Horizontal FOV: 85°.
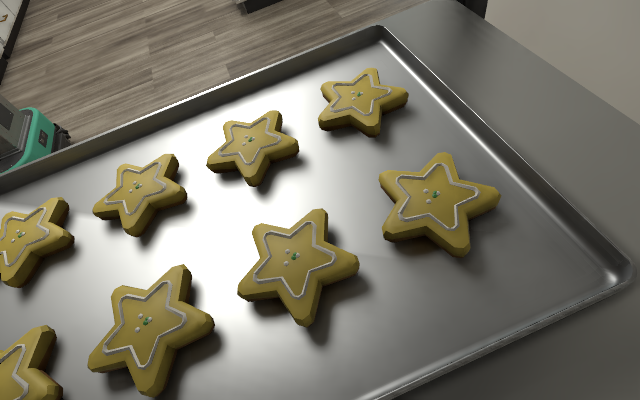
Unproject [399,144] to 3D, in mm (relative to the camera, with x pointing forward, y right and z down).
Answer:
(260, 59, -41)

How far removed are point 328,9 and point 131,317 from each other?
7.957 ft

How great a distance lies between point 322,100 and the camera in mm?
306

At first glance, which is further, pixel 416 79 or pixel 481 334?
pixel 416 79

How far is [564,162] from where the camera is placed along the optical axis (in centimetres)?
22.7

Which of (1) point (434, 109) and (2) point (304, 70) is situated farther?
(2) point (304, 70)

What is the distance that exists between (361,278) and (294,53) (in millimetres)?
2053

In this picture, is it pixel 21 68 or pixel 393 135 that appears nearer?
pixel 393 135

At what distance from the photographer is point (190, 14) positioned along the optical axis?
102.47 inches

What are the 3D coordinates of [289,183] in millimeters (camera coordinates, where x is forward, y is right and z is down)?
(260, -22, -12)

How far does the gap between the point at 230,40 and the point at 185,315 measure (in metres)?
2.399

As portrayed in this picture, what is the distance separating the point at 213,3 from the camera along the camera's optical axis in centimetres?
263.2

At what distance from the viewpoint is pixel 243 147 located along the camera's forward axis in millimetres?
269

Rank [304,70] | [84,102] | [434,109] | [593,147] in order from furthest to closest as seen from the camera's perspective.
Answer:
[84,102] > [304,70] > [434,109] > [593,147]

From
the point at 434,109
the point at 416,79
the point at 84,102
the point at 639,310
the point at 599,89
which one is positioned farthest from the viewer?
the point at 84,102

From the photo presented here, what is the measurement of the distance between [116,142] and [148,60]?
7.832ft

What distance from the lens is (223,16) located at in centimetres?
248.2

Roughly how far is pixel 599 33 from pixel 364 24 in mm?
1545

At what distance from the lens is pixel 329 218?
23.6 centimetres

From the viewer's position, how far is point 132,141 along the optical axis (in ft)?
1.066

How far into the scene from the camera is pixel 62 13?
3112mm

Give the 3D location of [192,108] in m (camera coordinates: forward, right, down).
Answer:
(0.327, -0.118, -0.085)

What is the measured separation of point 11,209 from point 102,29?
10.303 feet
